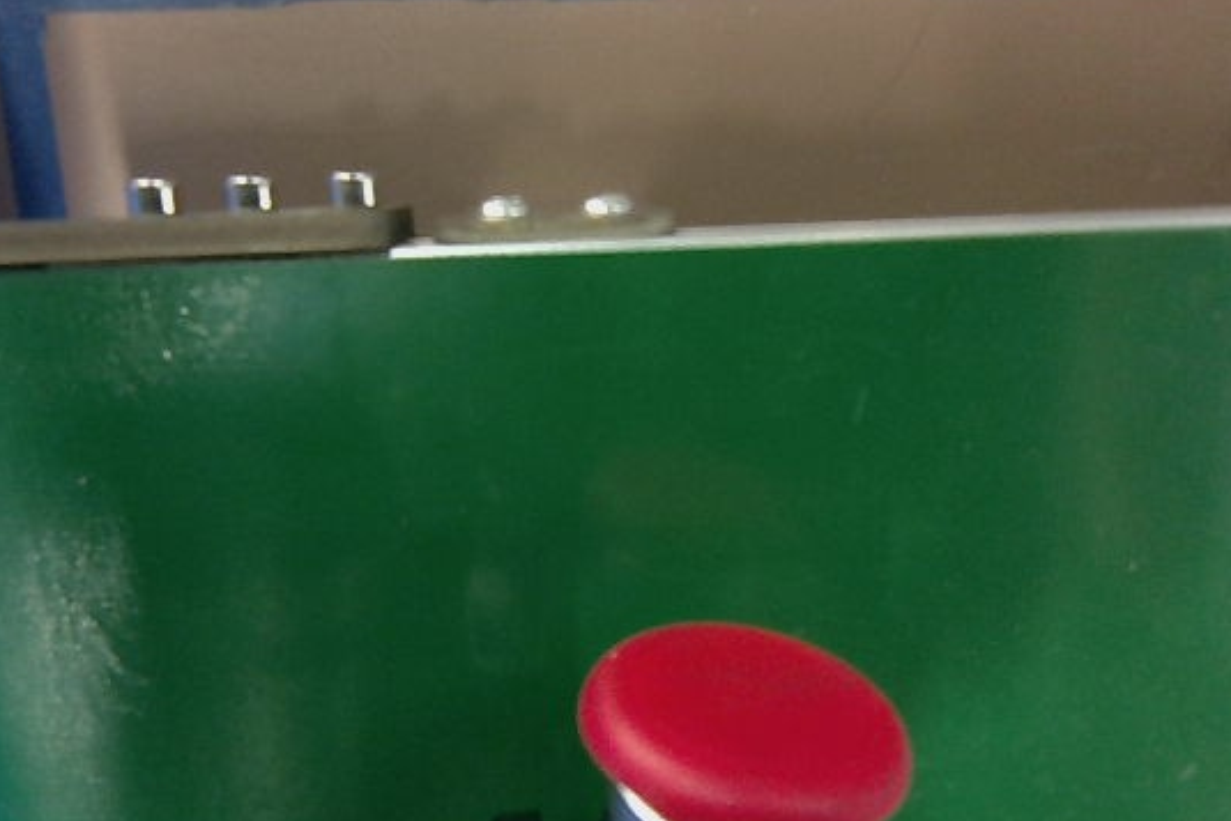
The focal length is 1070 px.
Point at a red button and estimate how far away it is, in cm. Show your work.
Position in the image: (742, 730)
Edge pixels: (584, 683), (905, 790)
Size in pixels = sqrt((905 - 584)^2 + (790 - 683)^2) = 338 px
Actual size: about 4.1 cm
Distance = focal length * actual size / size in pixels = 1070 * 4.1 / 338 = 13.0 cm
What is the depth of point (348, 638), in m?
0.165
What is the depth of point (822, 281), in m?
0.153
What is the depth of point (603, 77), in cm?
21.6
